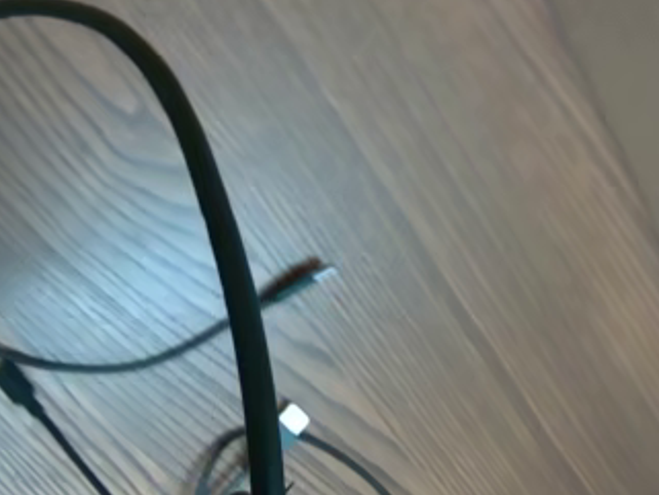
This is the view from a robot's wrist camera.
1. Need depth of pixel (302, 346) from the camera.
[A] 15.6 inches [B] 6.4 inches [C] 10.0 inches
A
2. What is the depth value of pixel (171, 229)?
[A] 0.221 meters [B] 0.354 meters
B
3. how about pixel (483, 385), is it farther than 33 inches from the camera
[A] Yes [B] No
B
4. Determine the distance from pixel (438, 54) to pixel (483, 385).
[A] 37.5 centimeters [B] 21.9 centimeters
B
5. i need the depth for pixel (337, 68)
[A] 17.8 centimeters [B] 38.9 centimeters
B
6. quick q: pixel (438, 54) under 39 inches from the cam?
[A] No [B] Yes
B
